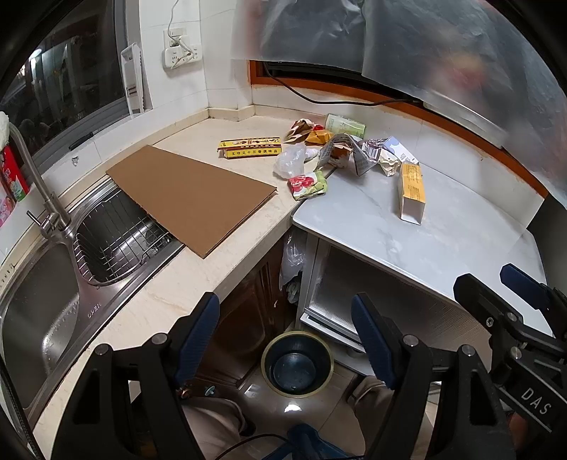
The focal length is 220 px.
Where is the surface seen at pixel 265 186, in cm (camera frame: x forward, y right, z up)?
(34.7, -2.7, 8.6)

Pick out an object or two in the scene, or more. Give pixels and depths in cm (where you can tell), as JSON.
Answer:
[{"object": "green can", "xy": [345, 126], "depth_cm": 47.4}, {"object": "yellow flat box", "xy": [250, 148], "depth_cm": 42.8}, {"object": "clear plastic bag", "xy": [291, 161]}, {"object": "red-green packet", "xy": [307, 182], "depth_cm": 33.8}, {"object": "brown cardboard sheet", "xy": [191, 196], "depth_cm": 34.5}, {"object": "dark round bin", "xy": [296, 366], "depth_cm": 81.0}]

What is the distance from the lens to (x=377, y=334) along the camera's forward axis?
77 millimetres

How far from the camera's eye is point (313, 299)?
0.52 m

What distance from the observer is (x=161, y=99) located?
1.643 ft

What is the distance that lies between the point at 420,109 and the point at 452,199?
0.752 ft

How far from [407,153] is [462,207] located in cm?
17.3

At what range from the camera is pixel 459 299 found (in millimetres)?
93

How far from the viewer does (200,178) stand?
1.253 ft

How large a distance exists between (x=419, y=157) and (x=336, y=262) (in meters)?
0.38

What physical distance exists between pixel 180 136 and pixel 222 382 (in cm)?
73.4

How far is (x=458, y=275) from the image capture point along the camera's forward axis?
245 millimetres

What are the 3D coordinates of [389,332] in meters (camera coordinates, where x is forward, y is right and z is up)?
(0.076, 0.044, -0.038)

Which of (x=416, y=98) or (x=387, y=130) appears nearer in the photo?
(x=416, y=98)

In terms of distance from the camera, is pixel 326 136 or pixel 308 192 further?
pixel 326 136

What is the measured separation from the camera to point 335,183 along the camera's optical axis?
0.38 metres

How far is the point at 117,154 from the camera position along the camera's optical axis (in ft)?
1.53

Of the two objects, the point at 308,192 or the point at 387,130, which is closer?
the point at 308,192
